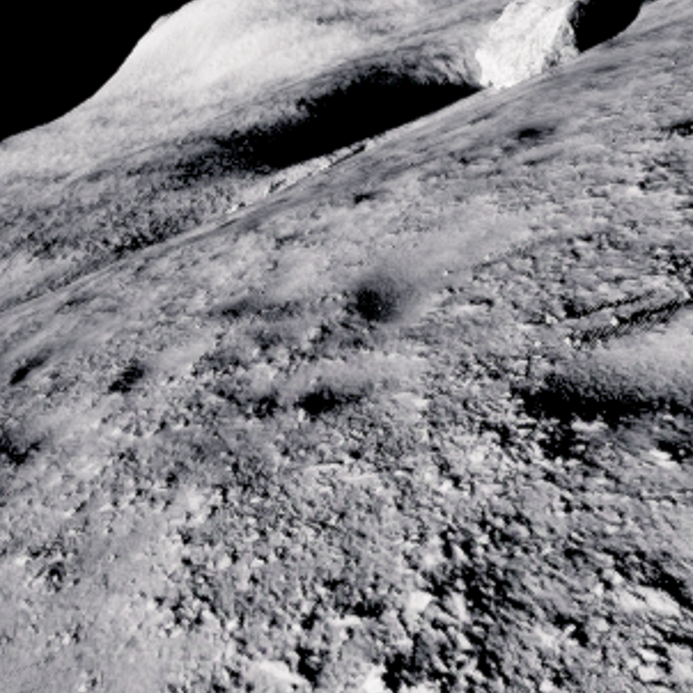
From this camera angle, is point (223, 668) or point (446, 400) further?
point (446, 400)

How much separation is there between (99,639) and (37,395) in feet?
13.0

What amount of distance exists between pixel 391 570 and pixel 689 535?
2.83 feet

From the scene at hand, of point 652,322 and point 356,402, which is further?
point 356,402

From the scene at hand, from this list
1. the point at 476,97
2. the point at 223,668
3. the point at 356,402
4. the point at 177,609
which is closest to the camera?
the point at 223,668

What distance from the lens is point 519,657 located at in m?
1.81

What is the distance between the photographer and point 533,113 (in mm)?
9490

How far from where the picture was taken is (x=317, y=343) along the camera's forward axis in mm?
4588

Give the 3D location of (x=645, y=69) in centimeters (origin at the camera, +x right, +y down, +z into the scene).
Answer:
(370, -342, 932)

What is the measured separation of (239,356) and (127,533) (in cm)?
192

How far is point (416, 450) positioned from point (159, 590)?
1.11 m

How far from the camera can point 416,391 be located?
3427mm

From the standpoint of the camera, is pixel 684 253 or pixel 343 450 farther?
pixel 684 253

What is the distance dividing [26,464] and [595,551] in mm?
3632

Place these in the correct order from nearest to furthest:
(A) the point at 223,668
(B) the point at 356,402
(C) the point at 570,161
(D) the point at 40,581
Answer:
1. (A) the point at 223,668
2. (D) the point at 40,581
3. (B) the point at 356,402
4. (C) the point at 570,161

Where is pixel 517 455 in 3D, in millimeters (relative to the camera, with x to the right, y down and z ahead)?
(606, 392, 2633)

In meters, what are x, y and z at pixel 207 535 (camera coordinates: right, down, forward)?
(-0.56, 0.76, 2.91)

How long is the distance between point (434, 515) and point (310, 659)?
2.17 ft

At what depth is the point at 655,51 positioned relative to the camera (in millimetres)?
10828

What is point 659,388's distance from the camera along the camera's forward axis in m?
2.69

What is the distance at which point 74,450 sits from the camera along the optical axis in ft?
14.4

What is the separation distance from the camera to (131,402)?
486 centimetres

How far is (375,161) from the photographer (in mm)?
14385
